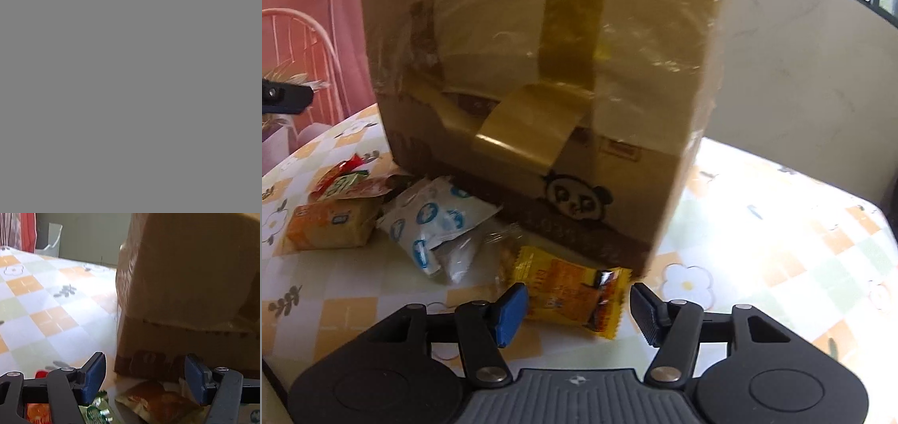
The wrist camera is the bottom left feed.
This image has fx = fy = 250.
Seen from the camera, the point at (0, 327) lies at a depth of 0.318 m.
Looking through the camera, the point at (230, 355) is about 0.267 m away.
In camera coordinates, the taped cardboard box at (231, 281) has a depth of 0.206 m.
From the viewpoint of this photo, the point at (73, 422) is 0.068 m away.
